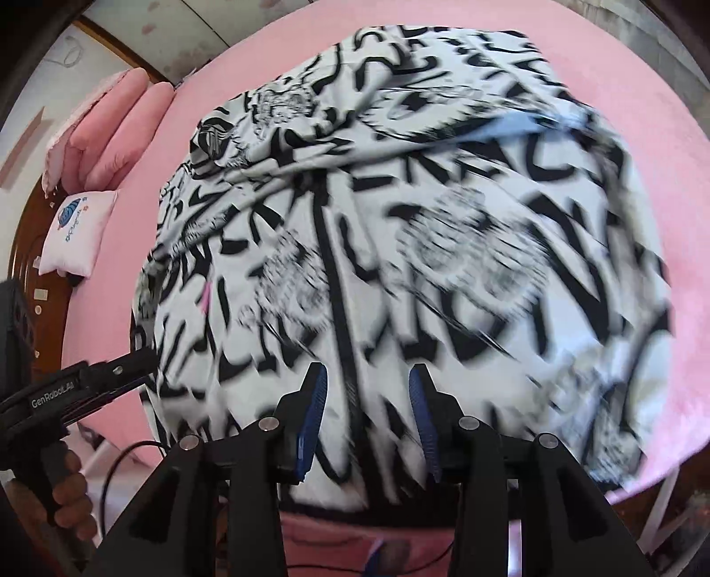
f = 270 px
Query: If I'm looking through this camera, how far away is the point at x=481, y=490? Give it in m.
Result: Estimated at 0.050 m.
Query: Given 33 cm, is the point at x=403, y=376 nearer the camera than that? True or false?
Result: true
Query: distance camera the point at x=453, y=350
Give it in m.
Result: Close to 0.170 m.
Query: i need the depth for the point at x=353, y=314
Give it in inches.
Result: The camera is 8.1 in from the point at x=353, y=314.
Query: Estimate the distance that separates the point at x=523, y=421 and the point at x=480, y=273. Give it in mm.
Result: ~105 mm
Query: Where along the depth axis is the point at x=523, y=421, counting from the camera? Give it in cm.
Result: Maybe 14.2 cm.
